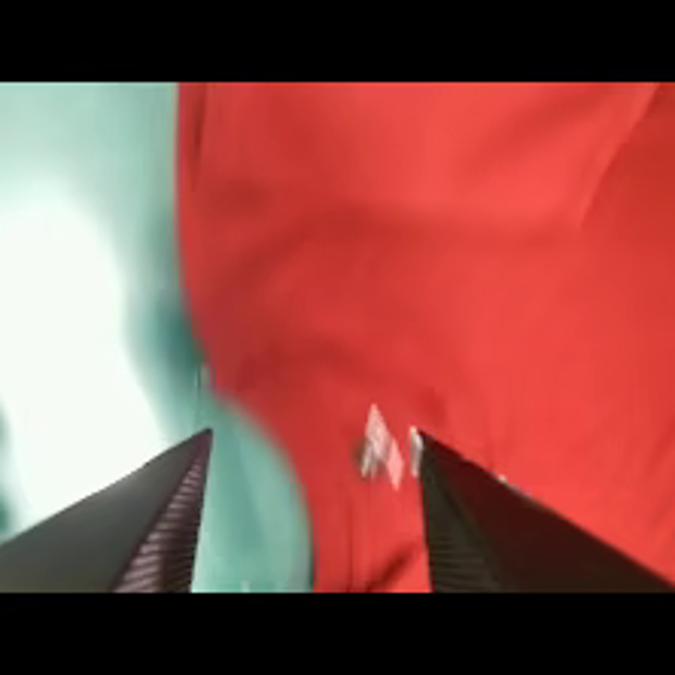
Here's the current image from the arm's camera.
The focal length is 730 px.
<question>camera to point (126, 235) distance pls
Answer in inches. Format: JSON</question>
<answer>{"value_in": 11.5}</answer>
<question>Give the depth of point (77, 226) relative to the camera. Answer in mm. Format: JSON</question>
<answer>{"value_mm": 287}</answer>
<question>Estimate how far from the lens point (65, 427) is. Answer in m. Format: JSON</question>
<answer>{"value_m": 0.295}</answer>
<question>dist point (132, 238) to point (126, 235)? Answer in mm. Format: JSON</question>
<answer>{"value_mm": 3}</answer>
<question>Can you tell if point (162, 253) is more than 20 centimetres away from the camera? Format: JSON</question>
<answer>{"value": true}</answer>
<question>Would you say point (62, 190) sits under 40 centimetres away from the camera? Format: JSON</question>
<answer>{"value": true}</answer>
